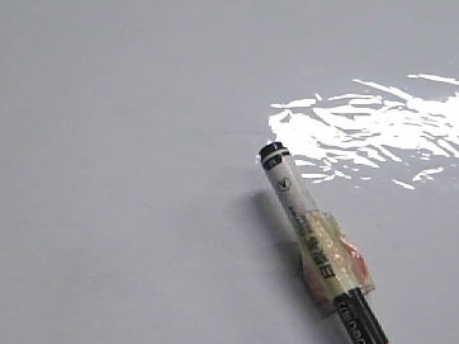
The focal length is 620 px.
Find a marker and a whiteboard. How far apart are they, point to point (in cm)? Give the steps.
Marker: at (323, 249), depth ~ 28.2 cm
Whiteboard: at (70, 235), depth ~ 30.8 cm
Offset across the image ~ 12.2 cm
Depth offset = 30.8 - 28.2 = 2.6 cm
Total distance = sqrt(offset across the image**2 + depth offset**2) = sqrt(12.2**2 + 2.6**2) = 12.5 cm
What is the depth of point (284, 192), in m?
0.290
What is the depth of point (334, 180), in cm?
32.3
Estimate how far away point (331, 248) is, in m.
0.282
